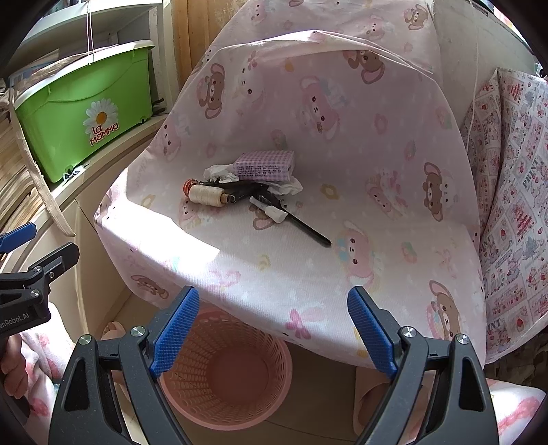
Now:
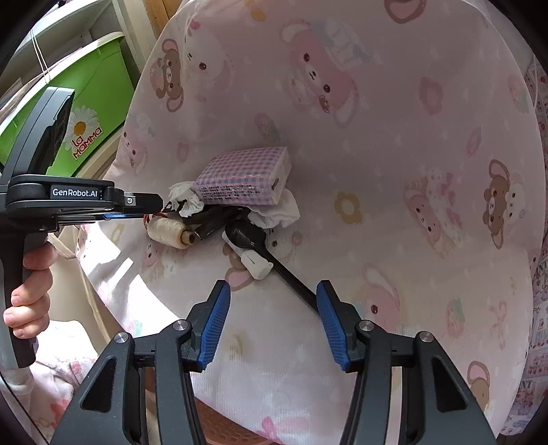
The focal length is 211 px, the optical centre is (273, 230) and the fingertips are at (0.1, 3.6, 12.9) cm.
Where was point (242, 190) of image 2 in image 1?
[269, 169]
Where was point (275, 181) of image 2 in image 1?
[289, 166]
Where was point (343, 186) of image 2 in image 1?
[325, 179]
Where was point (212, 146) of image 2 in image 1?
[236, 148]
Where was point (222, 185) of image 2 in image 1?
[255, 165]
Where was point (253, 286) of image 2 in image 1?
[273, 227]
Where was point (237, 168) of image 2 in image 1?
[265, 158]
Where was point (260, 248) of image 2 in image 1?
[278, 206]
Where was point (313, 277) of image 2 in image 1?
[312, 223]
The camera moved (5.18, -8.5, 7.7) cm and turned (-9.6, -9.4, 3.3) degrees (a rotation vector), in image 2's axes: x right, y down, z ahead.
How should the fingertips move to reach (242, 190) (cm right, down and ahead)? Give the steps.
In image 1: (269, 169)
Lens distortion: small
Corrected for the turn = (269, 169) rotated by (9.6, 9.4, -3.3) degrees = (300, 127)
Shift in y = 127 − 190 = -63 px
Pixels from centre = 127 − 230 = -103 px
Depth = (focal length × move down − pixels from centre × move ahead) / shift = (211 × (-8.5) − (-103) × 7.7) / (-63) = (-1793.5 − (-793.1)) / (-63) = -1000.4 / (-63) = 15.9 cm
Right of the camera = (x − centre x) × depth / focal length = (242 − 273) × 15.9 / 211 = -2.3 cm
Down from the camera = (y − centre y) × depth / focal length = (190 − 230) × 15.9 / 211 = -3.0 cm
From the fingertips = (right, down, depth) − fingertips = (-2.3, -3.0, 15.9) − (0.1, 3.6, 12.9) = (-2.4, -6.6, 3.0) cm
Between the fingers? no
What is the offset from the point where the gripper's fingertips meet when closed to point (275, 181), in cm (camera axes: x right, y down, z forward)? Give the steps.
In image 1: (289, 166)
Lens distortion: small
Corrected for the turn = (289, 166) rotated by (9.6, 9.4, -3.3) degrees = (322, 121)
Shift in y = 121 − 181 = -60 px
Pixels from centre = 121 − 230 = -109 px
Depth = (focal length × move down − pixels from centre × move ahead) / shift = (211 × (-8.5) − (-109) × 7.7) / (-60) = (-1793.5 − (-839.3)) / (-60) = -954.2 / (-60) = 15.9 cm
Right of the camera = (x − centre x) × depth / focal length = (275 − 273) × 15.9 / 211 = 0.2 cm
Down from the camera = (y − centre y) × depth / focal length = (181 − 230) × 15.9 / 211 = -3.7 cm
From the fingertips = (right, down, depth) − fingertips = (0.2, -3.7, 15.9) − (0.1, 3.6, 12.9) = (0.1, -7.3, 3.0) cm
Between the fingers? no
